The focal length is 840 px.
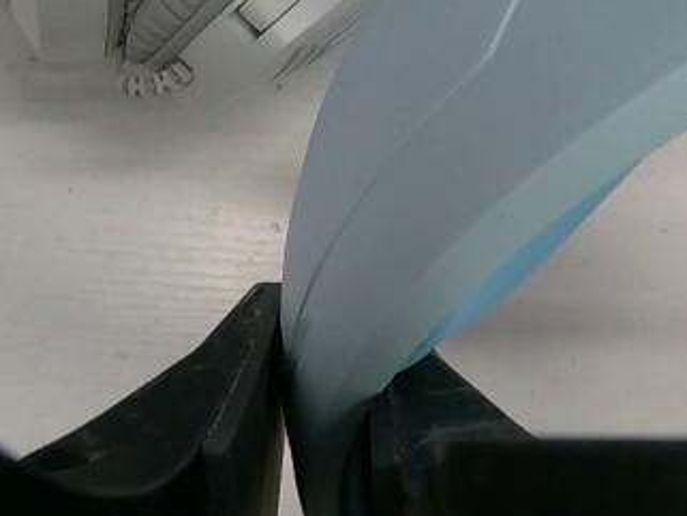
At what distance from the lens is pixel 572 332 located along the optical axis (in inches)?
15.07

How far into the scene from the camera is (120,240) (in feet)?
1.076

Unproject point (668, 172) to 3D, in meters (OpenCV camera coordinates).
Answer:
(0.147, -0.039, 0.375)

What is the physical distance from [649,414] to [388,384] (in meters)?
0.342

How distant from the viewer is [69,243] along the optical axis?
32.4 centimetres

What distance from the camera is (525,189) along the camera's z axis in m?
0.078

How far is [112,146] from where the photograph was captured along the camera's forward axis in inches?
12.53

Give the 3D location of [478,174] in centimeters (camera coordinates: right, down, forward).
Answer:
(1.3, -0.8, 8.1)

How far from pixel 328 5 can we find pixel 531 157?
164 millimetres

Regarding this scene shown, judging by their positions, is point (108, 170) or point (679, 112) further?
point (108, 170)

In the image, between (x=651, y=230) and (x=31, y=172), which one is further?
(x=651, y=230)

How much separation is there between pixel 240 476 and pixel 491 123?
4.4 centimetres

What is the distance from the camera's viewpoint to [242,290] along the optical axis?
0.344 metres

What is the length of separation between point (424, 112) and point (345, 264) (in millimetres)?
20

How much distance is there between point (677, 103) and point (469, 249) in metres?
0.024

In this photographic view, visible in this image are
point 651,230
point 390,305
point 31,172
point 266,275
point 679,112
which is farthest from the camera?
point 651,230

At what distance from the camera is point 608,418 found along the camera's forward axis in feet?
1.309

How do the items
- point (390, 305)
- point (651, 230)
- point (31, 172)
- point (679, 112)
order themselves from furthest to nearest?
point (651, 230) > point (31, 172) > point (390, 305) > point (679, 112)

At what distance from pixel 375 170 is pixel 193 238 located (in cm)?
25.0

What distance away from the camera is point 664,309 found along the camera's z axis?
391 mm

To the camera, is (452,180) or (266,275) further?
(266,275)

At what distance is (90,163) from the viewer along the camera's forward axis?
31.8 cm

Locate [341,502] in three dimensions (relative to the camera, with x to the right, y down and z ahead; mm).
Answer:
(0, 31, 110)
